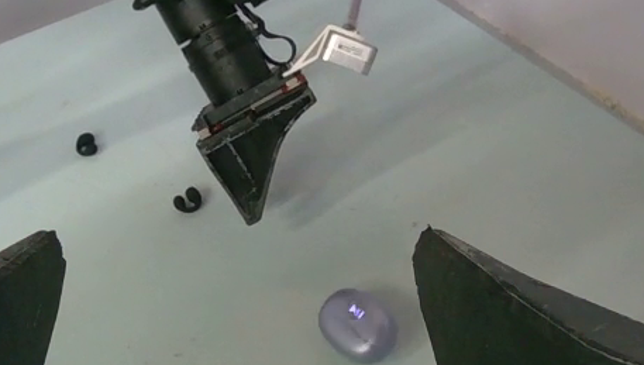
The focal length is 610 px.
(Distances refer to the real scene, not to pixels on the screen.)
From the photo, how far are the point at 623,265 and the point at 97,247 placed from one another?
45.1 cm

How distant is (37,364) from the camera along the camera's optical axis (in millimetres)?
125

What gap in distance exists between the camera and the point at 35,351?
12.3 cm

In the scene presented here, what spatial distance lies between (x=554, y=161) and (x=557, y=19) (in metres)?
0.177

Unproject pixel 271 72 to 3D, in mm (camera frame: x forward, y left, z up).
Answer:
(487, 42, 89)

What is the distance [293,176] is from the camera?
0.593 meters

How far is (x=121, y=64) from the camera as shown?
0.711 meters

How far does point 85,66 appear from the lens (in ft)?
2.328

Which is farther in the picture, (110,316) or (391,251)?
(391,251)

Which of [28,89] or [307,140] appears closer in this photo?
[307,140]

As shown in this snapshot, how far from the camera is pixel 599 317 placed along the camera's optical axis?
0.097 meters

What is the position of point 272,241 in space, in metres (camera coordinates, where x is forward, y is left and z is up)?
(0.543, 0.046, -0.053)

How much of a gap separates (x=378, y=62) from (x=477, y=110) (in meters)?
0.126

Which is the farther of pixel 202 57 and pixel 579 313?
pixel 202 57

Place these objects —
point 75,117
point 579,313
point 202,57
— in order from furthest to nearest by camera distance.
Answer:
point 75,117
point 202,57
point 579,313

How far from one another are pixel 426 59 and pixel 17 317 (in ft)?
2.118

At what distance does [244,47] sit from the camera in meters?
0.469

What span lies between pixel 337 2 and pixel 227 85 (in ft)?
1.213

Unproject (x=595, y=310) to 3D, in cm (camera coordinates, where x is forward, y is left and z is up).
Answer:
(10.1, -4.2, -2.0)

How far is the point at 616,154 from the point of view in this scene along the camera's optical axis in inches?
24.23

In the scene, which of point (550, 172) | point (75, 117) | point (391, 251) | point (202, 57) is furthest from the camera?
point (75, 117)

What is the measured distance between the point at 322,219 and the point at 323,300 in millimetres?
84

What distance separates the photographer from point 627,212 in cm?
56.9
